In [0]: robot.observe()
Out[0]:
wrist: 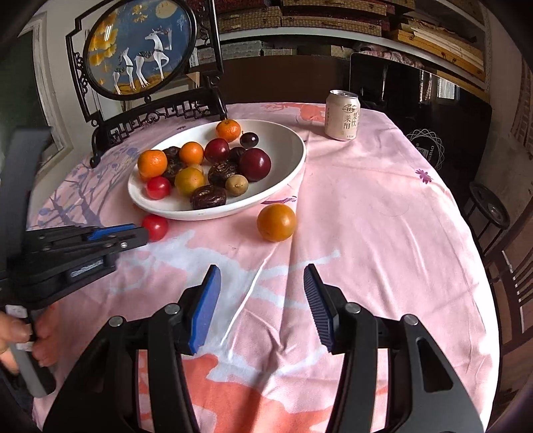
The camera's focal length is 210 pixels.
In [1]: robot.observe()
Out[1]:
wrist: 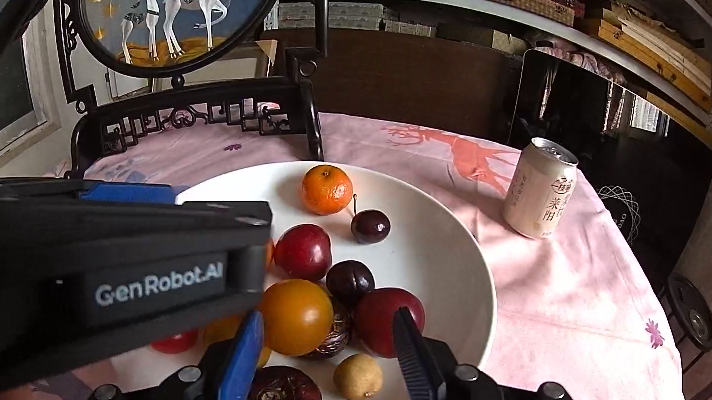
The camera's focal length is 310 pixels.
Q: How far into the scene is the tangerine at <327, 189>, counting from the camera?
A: Around 25.2 cm.
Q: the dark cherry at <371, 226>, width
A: Probably around 3.1 cm.
